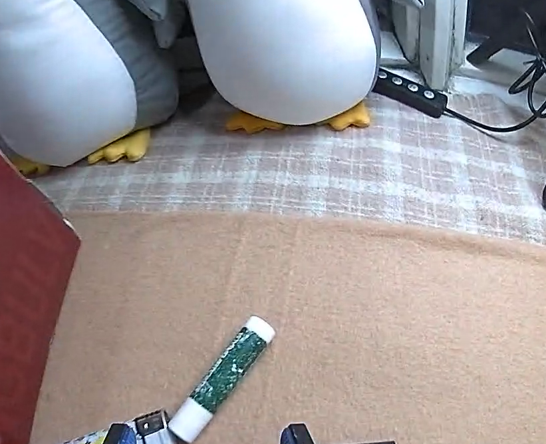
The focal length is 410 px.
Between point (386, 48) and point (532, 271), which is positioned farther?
point (386, 48)

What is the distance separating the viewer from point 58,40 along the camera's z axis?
23.9cm

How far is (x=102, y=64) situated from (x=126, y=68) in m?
0.018

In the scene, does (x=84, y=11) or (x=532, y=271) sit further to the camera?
(x=84, y=11)

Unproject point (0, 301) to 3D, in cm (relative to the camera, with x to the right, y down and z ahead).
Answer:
(-14.7, 3.6, 18.5)

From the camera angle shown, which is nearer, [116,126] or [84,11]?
[84,11]

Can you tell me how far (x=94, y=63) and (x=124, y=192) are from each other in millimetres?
101

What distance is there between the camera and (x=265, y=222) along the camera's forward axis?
255mm

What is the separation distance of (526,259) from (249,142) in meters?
0.205

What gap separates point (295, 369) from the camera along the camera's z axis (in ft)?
0.646

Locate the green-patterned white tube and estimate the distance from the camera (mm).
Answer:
(228, 375), 185 mm

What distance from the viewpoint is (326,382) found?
191 mm

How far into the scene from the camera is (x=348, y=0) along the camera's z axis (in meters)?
0.230

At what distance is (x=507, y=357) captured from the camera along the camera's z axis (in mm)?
185

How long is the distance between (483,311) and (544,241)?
74 mm

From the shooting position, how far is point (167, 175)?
0.299m

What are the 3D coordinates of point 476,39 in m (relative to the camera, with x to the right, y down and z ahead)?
(0.178, -0.168, 0.303)

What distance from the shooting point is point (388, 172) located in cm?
26.8
